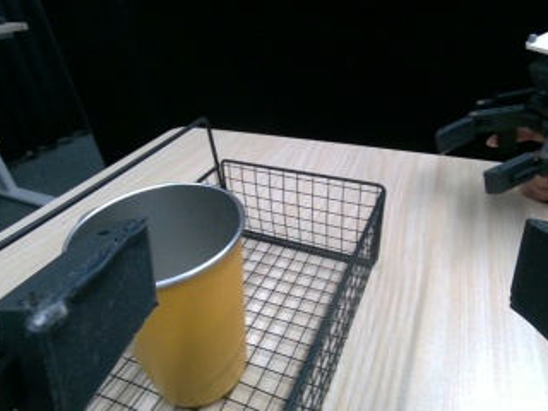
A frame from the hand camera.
more distant: pixel (107,394) or pixel (187,161):
Pixel (187,161).
more distant: pixel (50,178) or pixel (201,202):
Pixel (50,178).
more distant: pixel (381,339) or pixel (254,190):
Pixel (254,190).
distance between pixel (396,184) and pixel (187,161):
10.9 inches.
point-to-point distance pixel (381,339)–pixel (107,394):
7.2 inches.
